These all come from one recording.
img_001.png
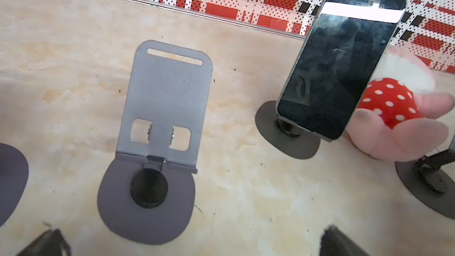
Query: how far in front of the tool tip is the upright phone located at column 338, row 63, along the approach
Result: Close to 19.0 cm.
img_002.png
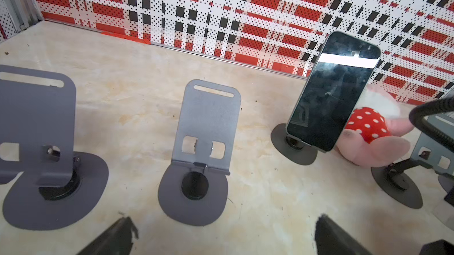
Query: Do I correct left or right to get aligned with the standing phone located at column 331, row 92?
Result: Should be right.
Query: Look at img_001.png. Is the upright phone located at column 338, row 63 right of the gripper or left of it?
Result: Pretty sure it's right.
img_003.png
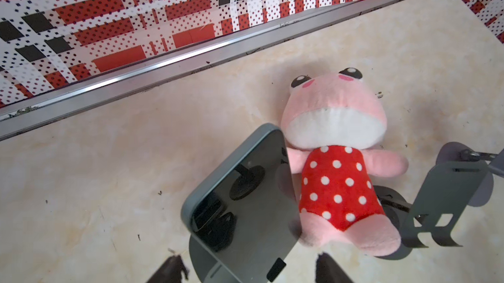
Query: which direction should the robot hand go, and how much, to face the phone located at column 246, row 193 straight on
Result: I'd say 0.0 cm to the left and 0.7 cm up.
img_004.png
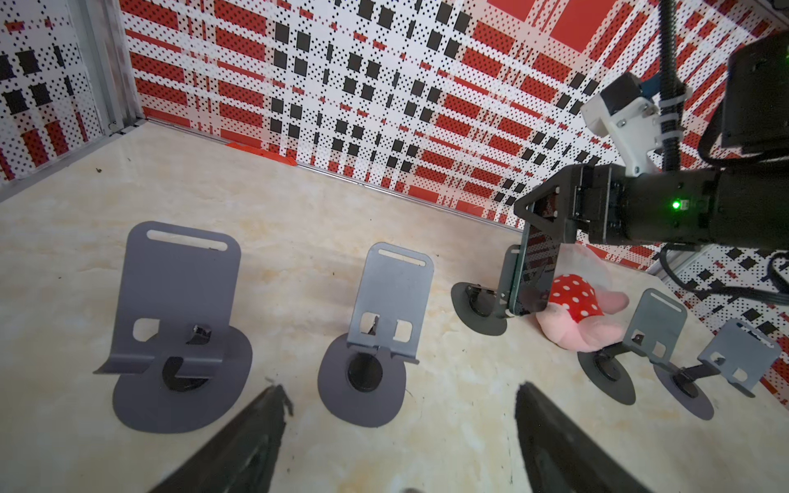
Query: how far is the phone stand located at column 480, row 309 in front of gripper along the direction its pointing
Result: About 23.7 cm.
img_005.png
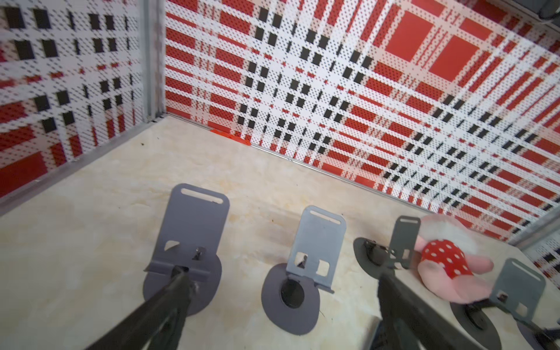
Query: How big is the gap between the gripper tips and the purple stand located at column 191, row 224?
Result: The fingertips are 14.4 cm from the purple stand located at column 191, row 224.
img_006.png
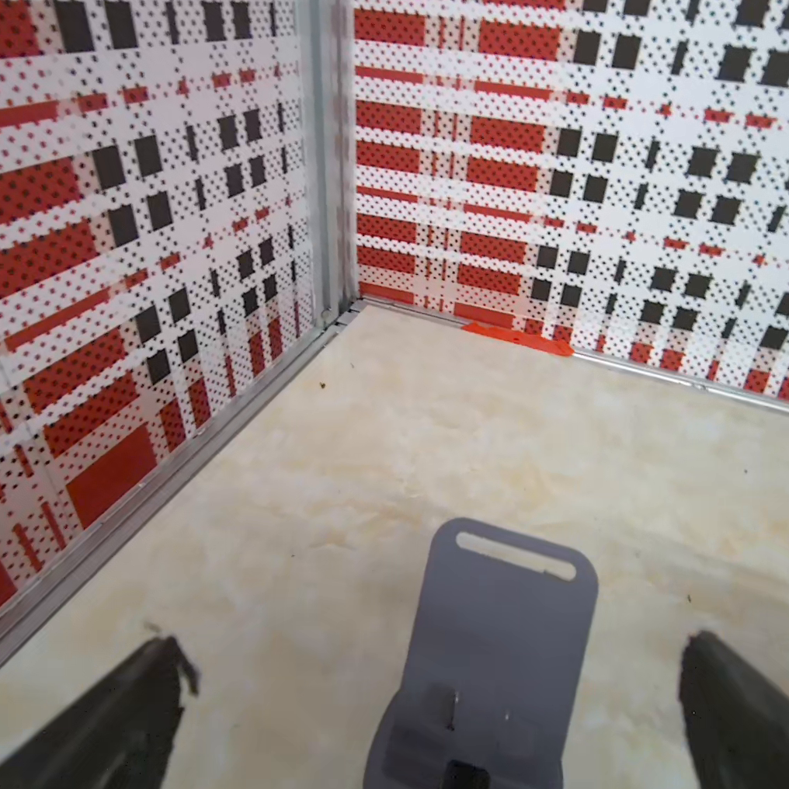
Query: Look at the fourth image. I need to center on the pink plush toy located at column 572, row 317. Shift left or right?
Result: Right, that's it.
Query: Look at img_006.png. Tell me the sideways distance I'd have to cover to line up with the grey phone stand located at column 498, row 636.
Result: Roughly 2.5 cm to the right.
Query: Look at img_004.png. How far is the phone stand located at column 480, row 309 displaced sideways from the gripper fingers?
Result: My estimate is 11.3 cm to the right.
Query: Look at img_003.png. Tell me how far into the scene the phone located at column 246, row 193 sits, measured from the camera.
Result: Maybe 12.6 cm.
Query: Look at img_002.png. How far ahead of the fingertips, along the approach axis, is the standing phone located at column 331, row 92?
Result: The standing phone located at column 331, row 92: 19.0 cm.
